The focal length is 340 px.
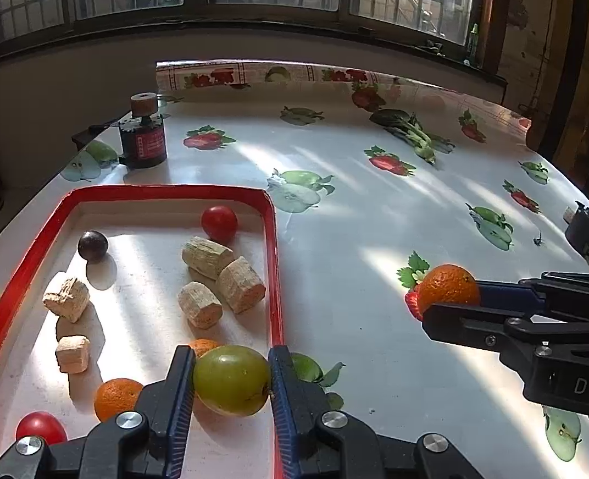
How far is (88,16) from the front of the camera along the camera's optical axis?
1204mm

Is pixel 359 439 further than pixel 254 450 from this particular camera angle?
No

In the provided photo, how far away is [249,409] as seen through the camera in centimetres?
10.4

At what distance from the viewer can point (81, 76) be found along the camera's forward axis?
123.0 centimetres

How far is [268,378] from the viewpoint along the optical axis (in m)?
0.107

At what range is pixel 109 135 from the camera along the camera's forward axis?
413 millimetres

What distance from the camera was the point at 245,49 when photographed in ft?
4.033

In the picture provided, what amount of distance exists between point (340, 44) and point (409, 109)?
0.736 metres

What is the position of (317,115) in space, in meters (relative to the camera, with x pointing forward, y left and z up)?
(0.602, -0.048, 0.229)

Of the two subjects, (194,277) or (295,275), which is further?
(295,275)

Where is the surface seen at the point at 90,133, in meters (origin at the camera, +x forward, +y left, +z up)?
(1.114, 0.776, 0.440)

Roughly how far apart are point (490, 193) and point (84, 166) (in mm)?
588

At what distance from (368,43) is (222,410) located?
1435 mm

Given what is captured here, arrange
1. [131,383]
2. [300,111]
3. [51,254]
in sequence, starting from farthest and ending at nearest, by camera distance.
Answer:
[300,111]
[51,254]
[131,383]

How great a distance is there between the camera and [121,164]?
0.394m

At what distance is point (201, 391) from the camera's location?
10.2 centimetres

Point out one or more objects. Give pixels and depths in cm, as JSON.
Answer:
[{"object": "red-rimmed tray", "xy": [16, 296], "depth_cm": 19.3}, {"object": "green fruit", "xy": [232, 380], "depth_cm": 10.1}, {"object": "small dark jar", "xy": [143, 135], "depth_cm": 36.8}]

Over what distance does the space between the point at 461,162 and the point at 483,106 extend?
270 millimetres
